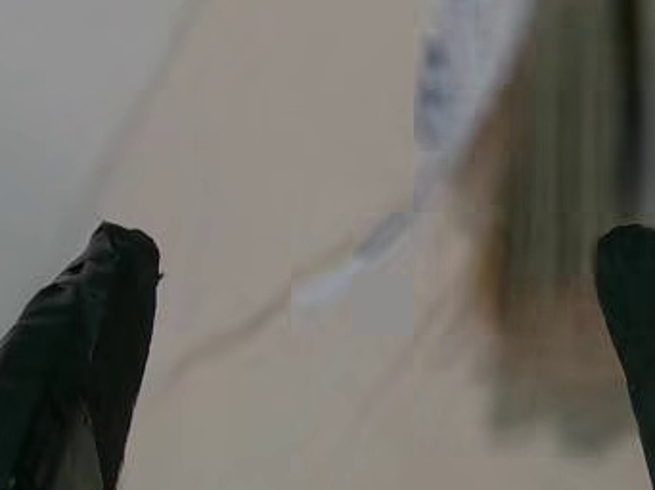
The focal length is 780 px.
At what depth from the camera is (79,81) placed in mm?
852

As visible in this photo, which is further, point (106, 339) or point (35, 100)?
point (35, 100)

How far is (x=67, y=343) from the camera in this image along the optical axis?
0.076m

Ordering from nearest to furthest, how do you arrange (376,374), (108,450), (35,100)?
(108,450), (376,374), (35,100)

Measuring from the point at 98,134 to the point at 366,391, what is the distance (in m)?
0.642

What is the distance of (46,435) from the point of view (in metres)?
0.068

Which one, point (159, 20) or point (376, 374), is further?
point (159, 20)

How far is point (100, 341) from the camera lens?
0.080 meters

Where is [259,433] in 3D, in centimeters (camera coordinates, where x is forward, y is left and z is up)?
(37.5, 3.2, -8.8)

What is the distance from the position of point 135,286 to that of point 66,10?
0.820 meters

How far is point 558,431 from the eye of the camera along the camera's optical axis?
24.4 centimetres

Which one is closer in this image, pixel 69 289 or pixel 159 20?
pixel 69 289

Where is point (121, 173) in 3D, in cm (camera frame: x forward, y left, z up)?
(76.7, 20.4, 7.1)

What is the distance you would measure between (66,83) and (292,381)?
0.599m

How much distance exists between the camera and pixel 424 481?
11.05 inches

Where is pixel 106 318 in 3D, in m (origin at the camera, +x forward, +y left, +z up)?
(0.083, 0.023, -0.008)

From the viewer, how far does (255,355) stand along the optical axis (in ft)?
1.337

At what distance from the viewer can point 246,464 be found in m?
0.372

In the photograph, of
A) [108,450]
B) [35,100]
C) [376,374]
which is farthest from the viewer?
[35,100]

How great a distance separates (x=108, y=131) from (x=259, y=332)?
1.767 feet

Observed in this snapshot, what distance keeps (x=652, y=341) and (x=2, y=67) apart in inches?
33.33

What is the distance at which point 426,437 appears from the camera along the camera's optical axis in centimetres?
28.9

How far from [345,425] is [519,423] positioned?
0.089 metres
